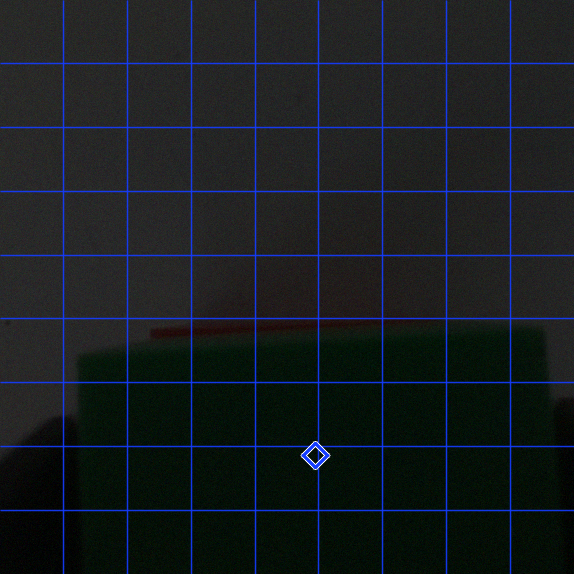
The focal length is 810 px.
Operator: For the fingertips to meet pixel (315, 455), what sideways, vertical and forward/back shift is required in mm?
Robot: 3 left, then 22 up, then 31 back
